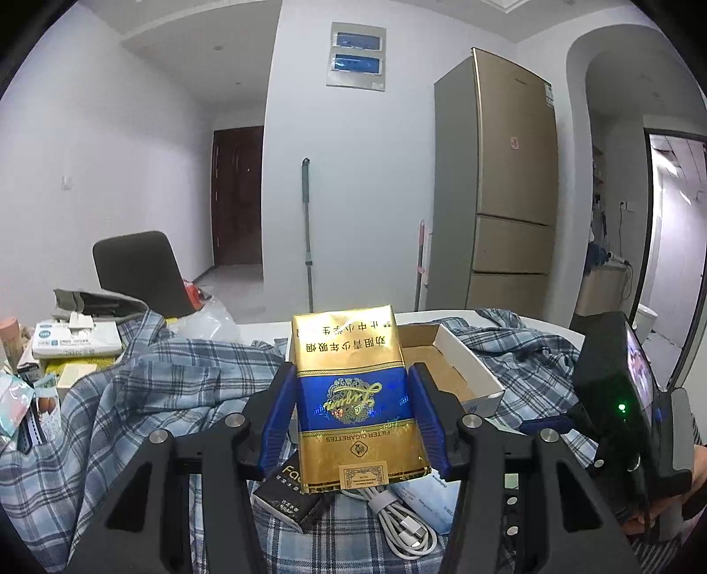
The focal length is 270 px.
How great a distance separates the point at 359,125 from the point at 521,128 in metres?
0.835

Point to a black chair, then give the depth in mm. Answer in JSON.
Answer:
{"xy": [136, 270], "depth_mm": 708}

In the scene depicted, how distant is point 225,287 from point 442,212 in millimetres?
2691

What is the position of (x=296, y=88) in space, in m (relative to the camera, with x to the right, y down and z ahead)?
(-0.306, -1.133, 1.122)

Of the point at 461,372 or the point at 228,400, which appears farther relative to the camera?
the point at 461,372

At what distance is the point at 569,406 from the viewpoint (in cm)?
26.1

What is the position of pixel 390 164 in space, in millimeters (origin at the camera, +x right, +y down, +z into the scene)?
(205, -728, 1350)

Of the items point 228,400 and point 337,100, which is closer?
point 228,400

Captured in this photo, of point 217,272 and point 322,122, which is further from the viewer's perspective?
point 217,272

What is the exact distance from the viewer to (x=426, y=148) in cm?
133.9

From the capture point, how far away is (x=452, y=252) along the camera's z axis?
1.280 metres

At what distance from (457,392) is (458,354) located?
6.7cm

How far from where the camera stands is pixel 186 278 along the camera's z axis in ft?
9.404

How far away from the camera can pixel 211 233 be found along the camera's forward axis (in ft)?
12.120

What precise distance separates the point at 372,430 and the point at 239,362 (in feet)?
0.885

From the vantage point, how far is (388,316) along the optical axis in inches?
5.19

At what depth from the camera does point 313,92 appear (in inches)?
45.10

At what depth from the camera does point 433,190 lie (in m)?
1.428
